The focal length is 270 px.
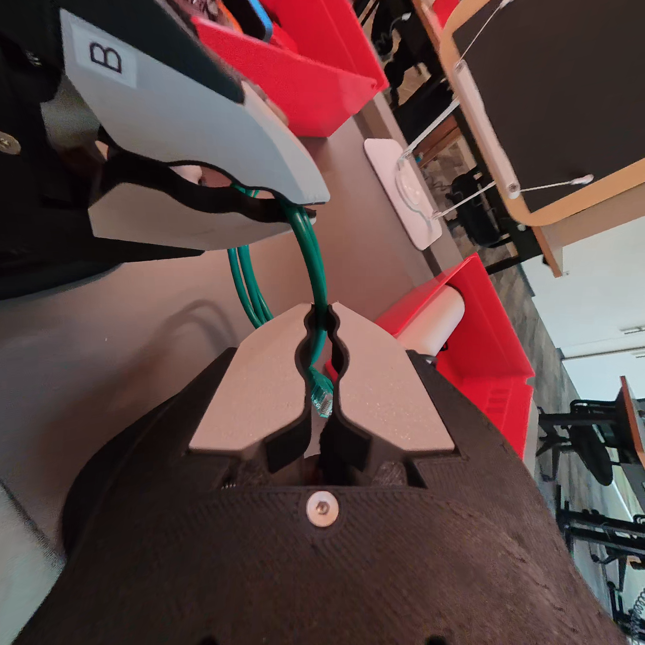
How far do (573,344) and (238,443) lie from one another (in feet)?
17.942

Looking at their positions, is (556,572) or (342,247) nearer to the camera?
(556,572)

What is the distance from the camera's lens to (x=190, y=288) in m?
0.222

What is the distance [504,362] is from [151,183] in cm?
49.6

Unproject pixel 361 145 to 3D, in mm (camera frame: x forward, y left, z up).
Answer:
(479, -69, 314)

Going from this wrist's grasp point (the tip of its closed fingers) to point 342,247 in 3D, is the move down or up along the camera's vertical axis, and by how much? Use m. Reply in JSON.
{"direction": "up", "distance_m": 0.094}

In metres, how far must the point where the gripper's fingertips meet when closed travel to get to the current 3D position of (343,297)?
0.198

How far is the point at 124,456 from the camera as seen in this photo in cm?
15.5

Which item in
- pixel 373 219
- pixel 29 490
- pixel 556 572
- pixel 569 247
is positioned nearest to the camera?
pixel 556 572

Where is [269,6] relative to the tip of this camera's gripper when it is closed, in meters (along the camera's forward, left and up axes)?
(0.233, 0.073, 0.433)

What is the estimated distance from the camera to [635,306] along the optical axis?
3.471m

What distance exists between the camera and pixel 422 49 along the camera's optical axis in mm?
1432

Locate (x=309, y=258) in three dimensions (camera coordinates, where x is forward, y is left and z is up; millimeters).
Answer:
(116, 6, 28)

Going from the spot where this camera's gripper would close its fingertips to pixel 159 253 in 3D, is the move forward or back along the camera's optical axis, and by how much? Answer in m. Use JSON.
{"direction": "back", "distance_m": 0.027}

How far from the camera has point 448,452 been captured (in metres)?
0.064

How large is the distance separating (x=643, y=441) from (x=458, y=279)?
2.183 meters

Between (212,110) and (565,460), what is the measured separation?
14.080 feet

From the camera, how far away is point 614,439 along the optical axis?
2.184m

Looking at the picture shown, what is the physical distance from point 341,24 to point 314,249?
1.385 feet

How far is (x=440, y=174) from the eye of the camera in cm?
296.0

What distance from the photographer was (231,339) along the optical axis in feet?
0.763

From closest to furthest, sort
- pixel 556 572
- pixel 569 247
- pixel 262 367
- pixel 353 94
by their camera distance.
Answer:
1. pixel 556 572
2. pixel 262 367
3. pixel 353 94
4. pixel 569 247

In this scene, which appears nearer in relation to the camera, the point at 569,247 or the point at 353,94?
the point at 353,94

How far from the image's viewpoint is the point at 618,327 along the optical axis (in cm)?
364.8

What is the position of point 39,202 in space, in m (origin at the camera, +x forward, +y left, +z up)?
(0.087, 0.091, 0.039)

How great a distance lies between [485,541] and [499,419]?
1.275 feet
